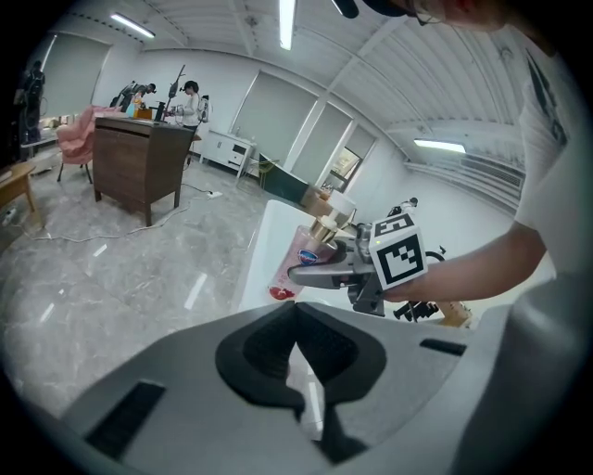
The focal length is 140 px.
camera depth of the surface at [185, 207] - 1.29 metres
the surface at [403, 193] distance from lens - 3.77 metres
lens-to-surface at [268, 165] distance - 2.61 metres
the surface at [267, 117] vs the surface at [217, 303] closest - the surface at [217, 303]
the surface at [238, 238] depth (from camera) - 1.34 metres
